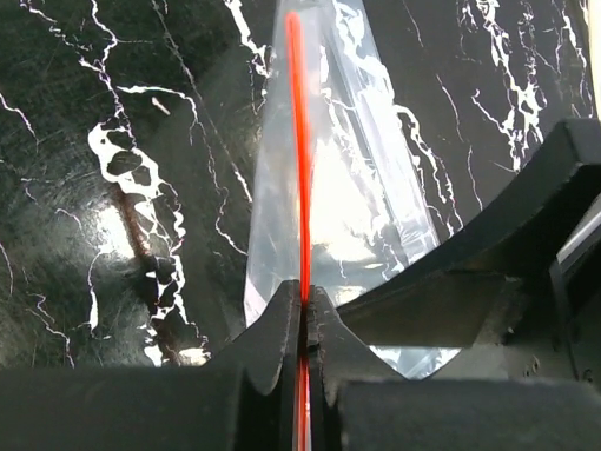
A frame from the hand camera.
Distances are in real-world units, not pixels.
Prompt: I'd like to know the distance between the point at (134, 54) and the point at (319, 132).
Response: 11.3cm

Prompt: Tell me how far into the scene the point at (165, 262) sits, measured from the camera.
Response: I'd estimate 24.0cm.

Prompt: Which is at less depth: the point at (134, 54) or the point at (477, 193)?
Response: The nearer one is the point at (134, 54).

